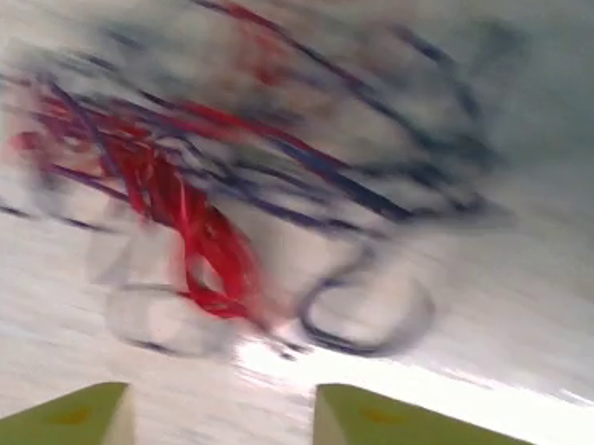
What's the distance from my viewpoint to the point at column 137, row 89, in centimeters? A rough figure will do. 19 cm
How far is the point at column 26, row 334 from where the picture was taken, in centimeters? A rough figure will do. 23 cm
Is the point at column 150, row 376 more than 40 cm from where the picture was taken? No
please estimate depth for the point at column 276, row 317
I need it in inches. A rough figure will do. 7 in
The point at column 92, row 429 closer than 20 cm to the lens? Yes
